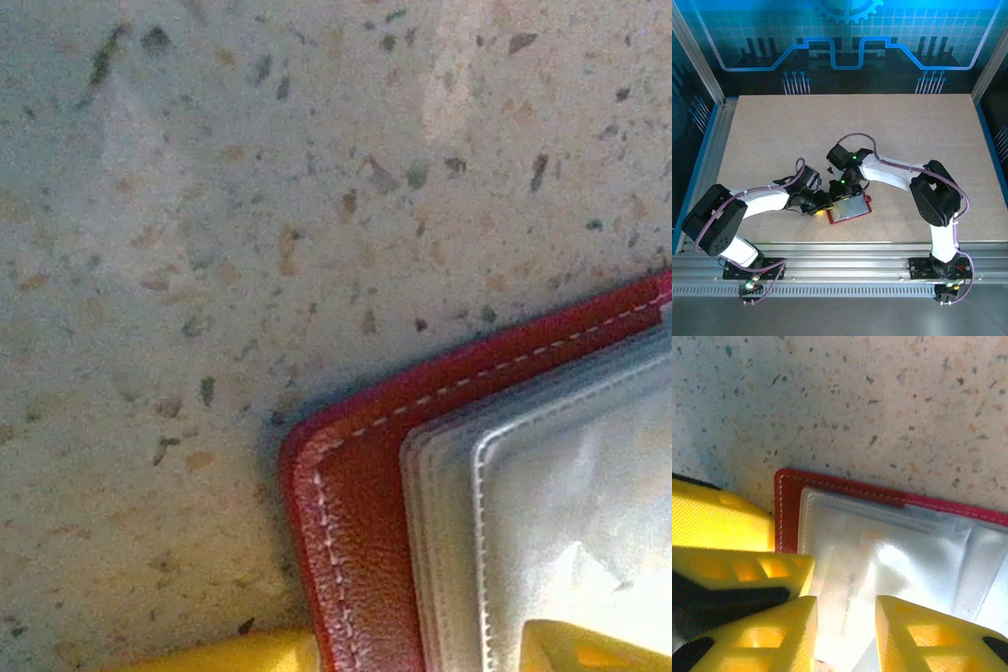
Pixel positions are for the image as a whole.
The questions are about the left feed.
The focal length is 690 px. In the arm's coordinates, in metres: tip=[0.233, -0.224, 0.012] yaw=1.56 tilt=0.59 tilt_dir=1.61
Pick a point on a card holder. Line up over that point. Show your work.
Card holder: pixel (348, 561)
Spot straight below the gripper: (408, 651)
Error right in the picture ≈ -0.008 m
Error up in the picture ≈ 0.018 m
Picture right, in the arm's axes = (cos(yaw), sin(yaw)) = (cos(1.56), sin(1.56)) = (0.011, 1.000)
Picture up, in the arm's axes = (-sin(yaw), cos(yaw)) = (-1.000, 0.011)
Move = error right × picture right + error up × picture up = -0.008 × (0.011, 1.000) + 0.018 × (-1.000, 0.011) = (-0.018, -0.008) m
Goal = tip + move = (0.233, -0.224) + (-0.018, -0.008) = (0.215, -0.232) m
Distance to move = √((-0.018)² + (-0.008)²) = 0.01970 m
Already lined up (within 0.02 m)? 0.01970 < 0.02, so yes
